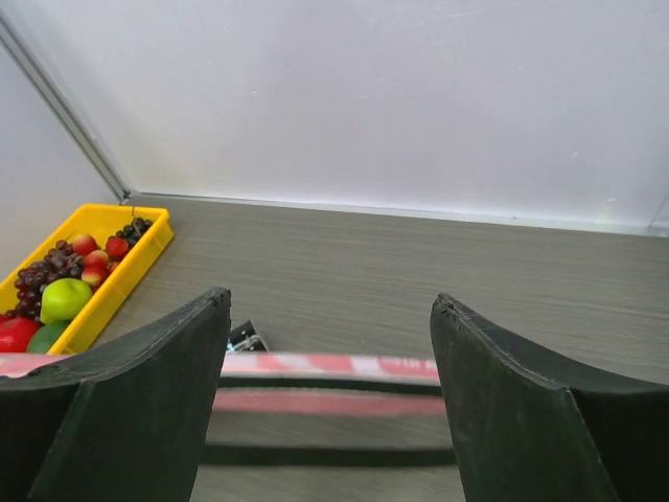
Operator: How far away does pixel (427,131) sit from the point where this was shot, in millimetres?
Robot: Roughly 642 millimetres.
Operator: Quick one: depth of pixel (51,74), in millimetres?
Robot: Pixel (51,74) sits about 828 millimetres away.
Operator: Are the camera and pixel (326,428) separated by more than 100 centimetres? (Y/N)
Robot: N
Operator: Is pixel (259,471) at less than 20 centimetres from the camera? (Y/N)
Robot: N
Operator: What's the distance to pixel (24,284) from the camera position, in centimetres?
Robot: Approximately 70.8 centimetres.
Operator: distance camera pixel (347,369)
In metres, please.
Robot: Maybe 0.335 metres.
